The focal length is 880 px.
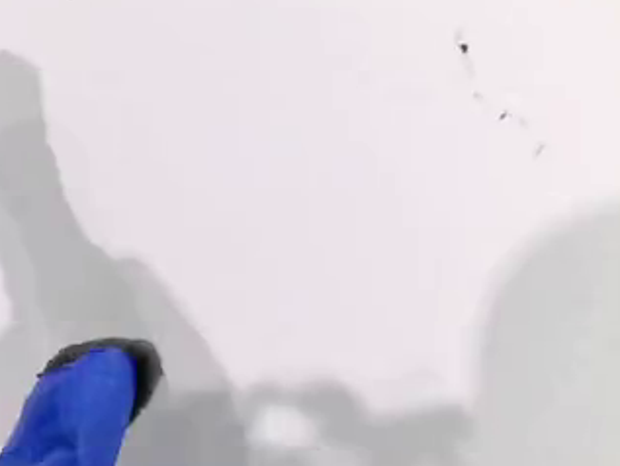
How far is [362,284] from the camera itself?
14.4 centimetres

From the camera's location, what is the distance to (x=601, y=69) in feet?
0.427

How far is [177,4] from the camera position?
14.7 cm

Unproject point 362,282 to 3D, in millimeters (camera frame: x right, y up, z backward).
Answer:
(8, -8, -144)

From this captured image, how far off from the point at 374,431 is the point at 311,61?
2.40 inches

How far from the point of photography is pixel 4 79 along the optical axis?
158 millimetres

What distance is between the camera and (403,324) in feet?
0.471

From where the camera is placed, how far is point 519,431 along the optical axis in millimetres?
141

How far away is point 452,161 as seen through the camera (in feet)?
0.452

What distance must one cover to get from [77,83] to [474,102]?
68 millimetres

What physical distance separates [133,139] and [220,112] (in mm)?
17

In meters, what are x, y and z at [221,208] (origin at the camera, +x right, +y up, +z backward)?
(-0.015, 0.004, -0.149)

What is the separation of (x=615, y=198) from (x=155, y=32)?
0.076m

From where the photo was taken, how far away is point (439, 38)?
136 mm

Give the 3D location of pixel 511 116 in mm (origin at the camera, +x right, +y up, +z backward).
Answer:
(29, 17, -135)

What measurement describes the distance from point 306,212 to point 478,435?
1.74 inches

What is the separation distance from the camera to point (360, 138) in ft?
0.463
